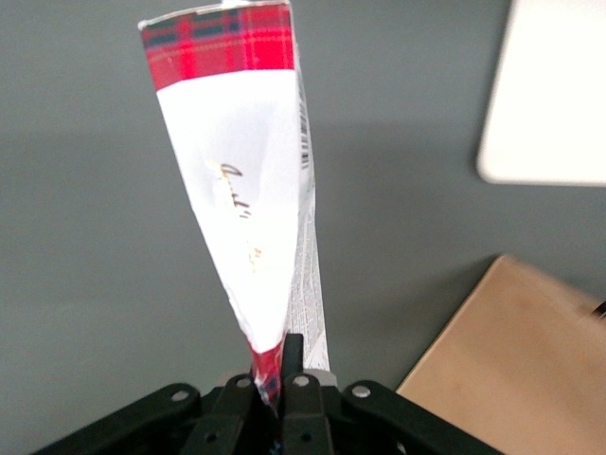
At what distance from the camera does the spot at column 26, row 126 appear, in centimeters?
Around 47.7 centimeters.
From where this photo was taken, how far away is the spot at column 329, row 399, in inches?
4.5 inches from the camera.
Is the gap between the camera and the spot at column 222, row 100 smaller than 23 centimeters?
yes
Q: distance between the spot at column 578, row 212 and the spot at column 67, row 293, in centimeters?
80.8 centimeters or so.
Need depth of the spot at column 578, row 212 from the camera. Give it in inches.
I'd say 22.0 inches.
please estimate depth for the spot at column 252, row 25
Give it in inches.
That's 3.6 inches.
